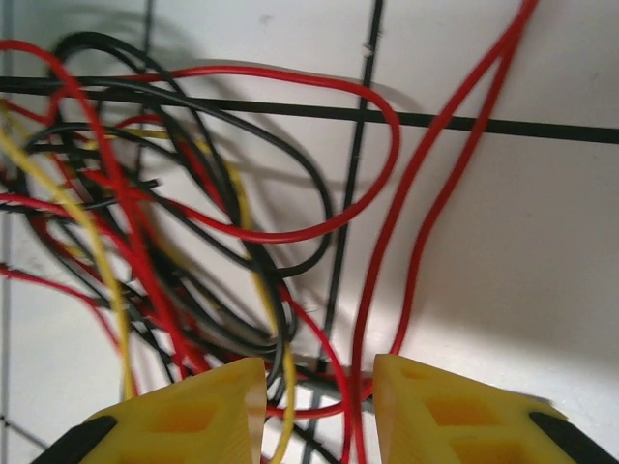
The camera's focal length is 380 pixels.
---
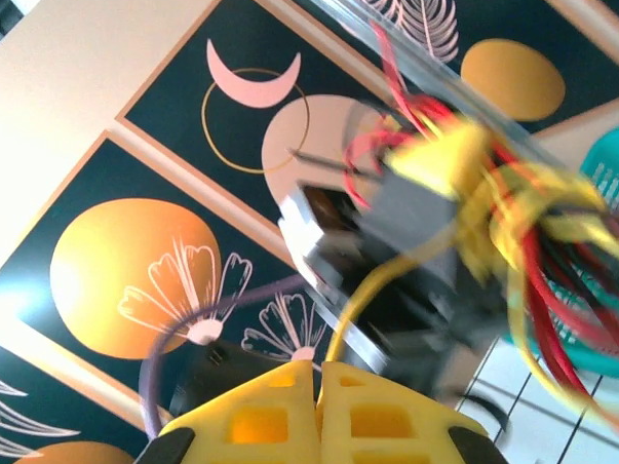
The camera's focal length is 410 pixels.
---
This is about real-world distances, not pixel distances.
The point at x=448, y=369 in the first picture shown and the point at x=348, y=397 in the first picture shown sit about 0.035 m from each other.
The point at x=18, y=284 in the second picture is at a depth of 0.612 m.
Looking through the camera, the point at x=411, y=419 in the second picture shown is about 0.067 m away.
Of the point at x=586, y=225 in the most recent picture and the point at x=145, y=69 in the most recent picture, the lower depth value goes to the point at x=586, y=225 in the most recent picture.
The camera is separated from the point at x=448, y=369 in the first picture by 0.123 m.
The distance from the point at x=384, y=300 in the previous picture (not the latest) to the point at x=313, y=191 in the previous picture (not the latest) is 0.045 m.
